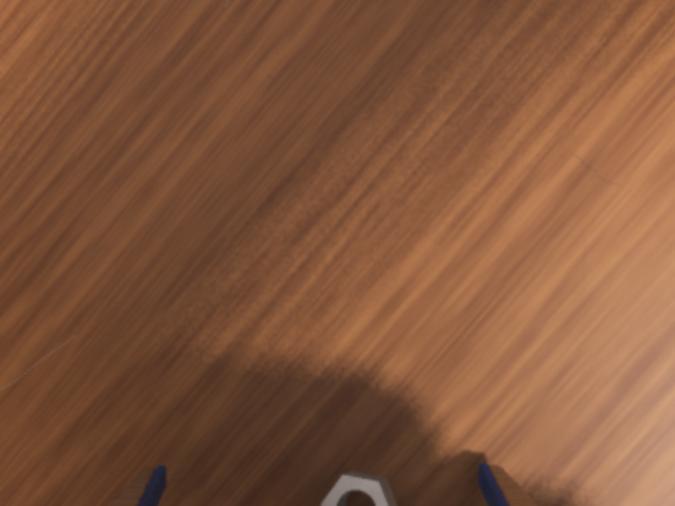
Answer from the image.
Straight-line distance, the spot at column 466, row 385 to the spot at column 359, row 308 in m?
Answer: approximately 0.027 metres
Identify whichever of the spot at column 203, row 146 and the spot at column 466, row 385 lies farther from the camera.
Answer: the spot at column 203, row 146
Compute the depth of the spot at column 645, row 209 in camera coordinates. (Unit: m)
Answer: approximately 0.144 metres
